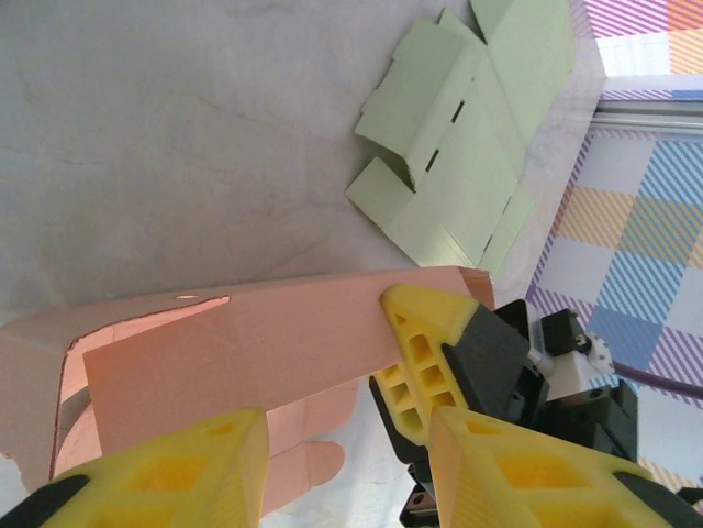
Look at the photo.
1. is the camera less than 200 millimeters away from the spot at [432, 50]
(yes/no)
No
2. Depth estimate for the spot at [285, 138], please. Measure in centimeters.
Around 25.3 centimeters
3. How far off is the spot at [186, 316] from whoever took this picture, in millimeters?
Around 136 millimeters
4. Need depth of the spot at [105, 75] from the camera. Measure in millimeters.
Around 180 millimeters
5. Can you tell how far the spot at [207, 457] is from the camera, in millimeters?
Around 69 millimeters
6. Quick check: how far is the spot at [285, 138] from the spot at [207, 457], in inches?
Around 8.4 inches
